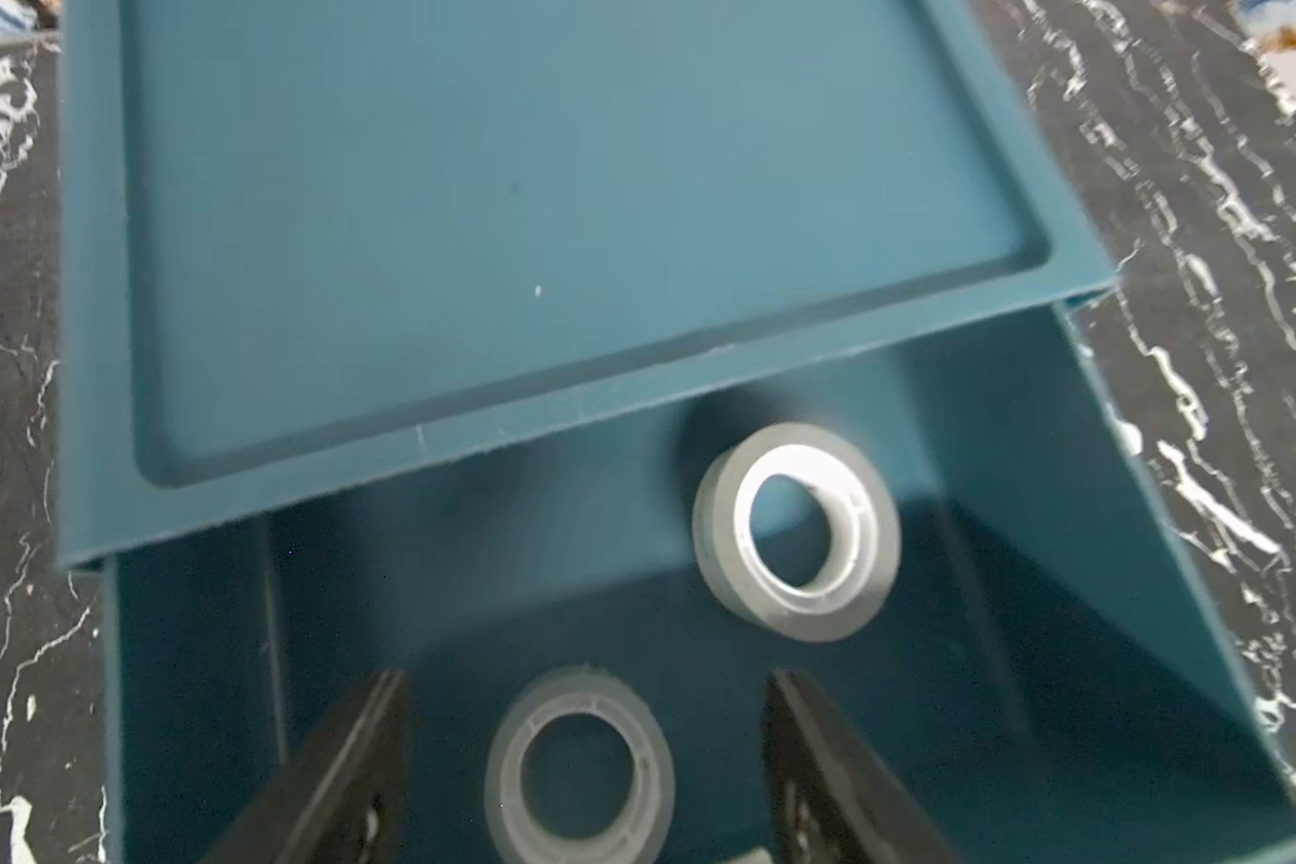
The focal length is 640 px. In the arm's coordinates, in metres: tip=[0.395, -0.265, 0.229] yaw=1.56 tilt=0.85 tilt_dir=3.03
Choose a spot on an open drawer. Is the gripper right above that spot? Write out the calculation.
Open drawer: pixel (1200, 656)
Where the gripper would land: (563, 673)
Offset right in the picture: about 0.112 m
Offset up in the picture: about 0.005 m
Picture right, in the arm's axes = (cos(yaw), sin(yaw)) = (cos(1.56), sin(1.56)) = (0.011, 1.000)
Picture up, in the arm's axes = (-sin(yaw), cos(yaw)) = (-1.000, 0.011)
Move = offset right * picture right + offset up * picture up = 0.112 * (0.011, 1.000) + 0.005 * (-1.000, 0.011) = (-0.004, 0.112) m
New position = tip + move = (0.395, -0.265) + (-0.004, 0.112) = (0.391, -0.153) m
Distance to move = sqrt((-0.004)^2 + 0.112^2) = 0.112 m
Lined up (within 0.02 m)? 0.112 >= 0.02, so no
